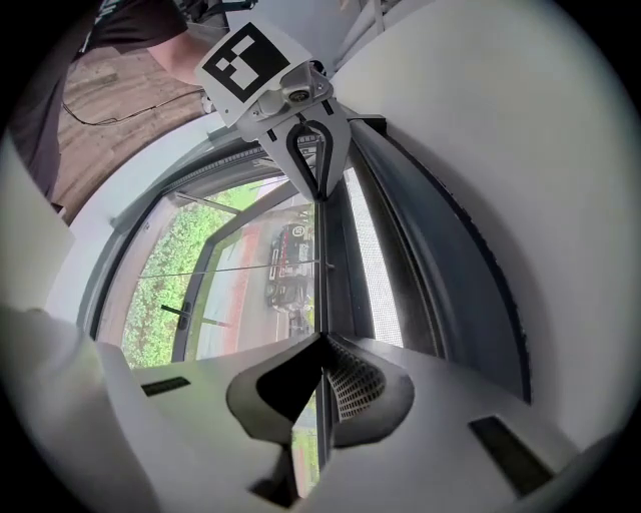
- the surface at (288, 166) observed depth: 154 millimeters
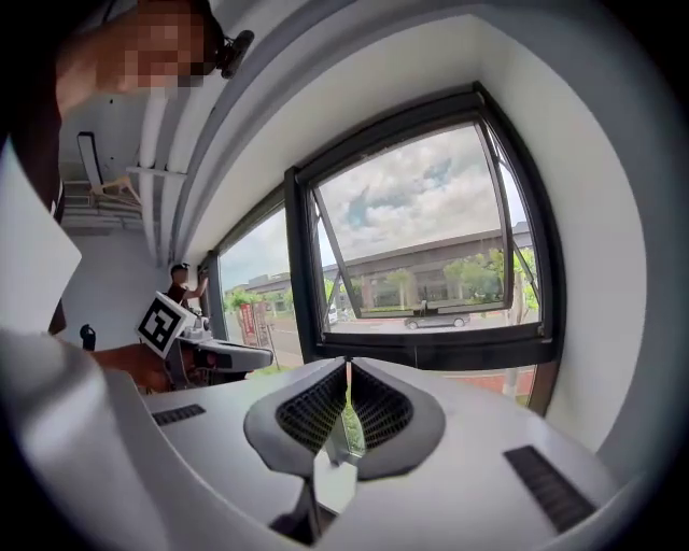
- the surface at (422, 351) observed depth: 458 millimeters
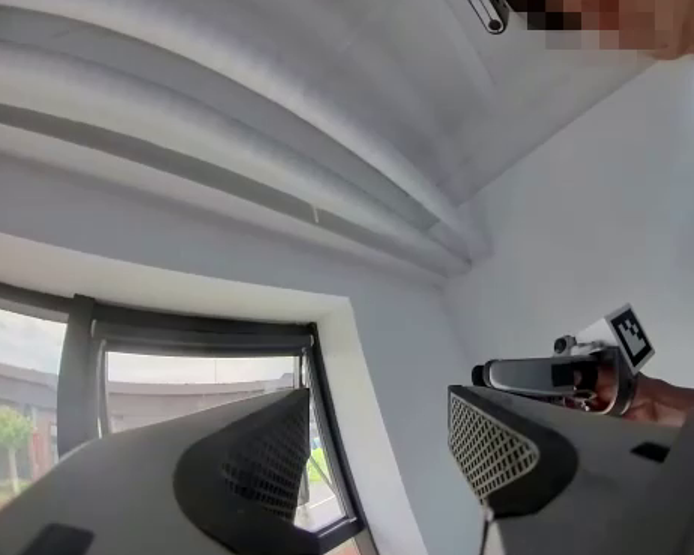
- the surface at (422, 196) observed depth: 787 millimeters
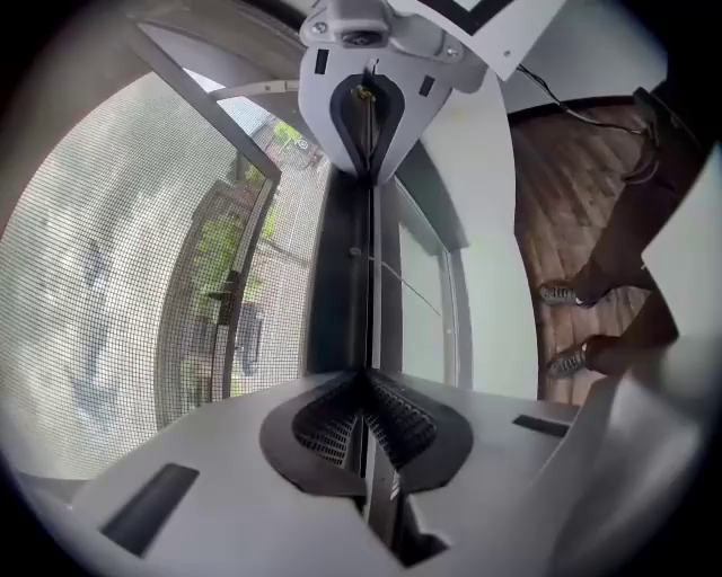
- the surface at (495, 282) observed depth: 764 millimeters
